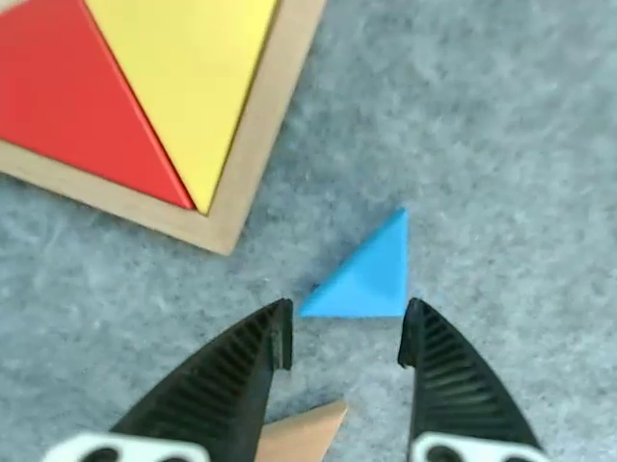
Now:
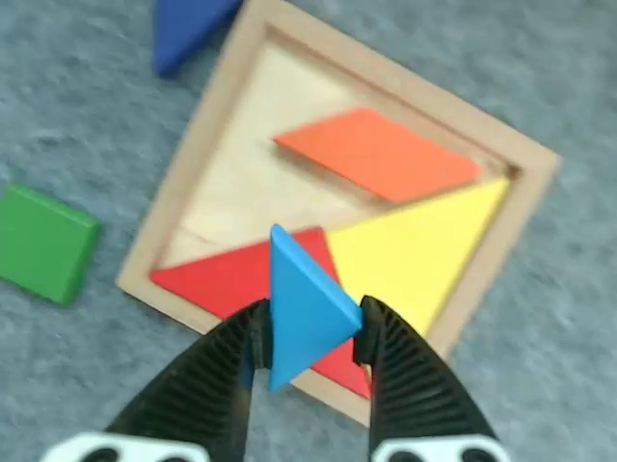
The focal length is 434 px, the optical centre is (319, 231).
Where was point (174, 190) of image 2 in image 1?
out of view
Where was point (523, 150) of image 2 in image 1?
out of view
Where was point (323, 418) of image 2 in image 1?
[155, 251]
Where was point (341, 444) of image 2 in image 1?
[184, 279]
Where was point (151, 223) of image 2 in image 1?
out of view
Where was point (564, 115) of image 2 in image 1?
out of view
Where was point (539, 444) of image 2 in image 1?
[422, 245]
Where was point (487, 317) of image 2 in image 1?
[334, 86]
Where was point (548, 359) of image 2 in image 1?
[419, 133]
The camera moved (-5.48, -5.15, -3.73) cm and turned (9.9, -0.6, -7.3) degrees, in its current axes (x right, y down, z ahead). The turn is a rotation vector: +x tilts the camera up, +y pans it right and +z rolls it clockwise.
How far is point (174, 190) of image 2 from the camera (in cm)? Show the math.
Same point in image 1: out of view, so can't triangulate
Depth by eye ≈ 16.0 cm
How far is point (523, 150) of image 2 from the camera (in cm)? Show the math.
Same point in image 1: out of view, so can't triangulate
Depth by eye ≈ 15.3 cm
